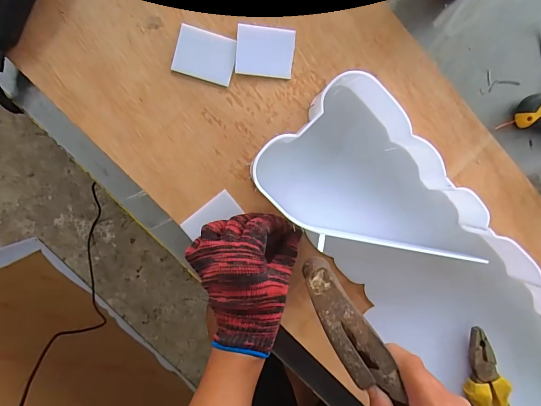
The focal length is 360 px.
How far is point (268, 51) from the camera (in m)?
0.383
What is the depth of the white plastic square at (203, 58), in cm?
38.1
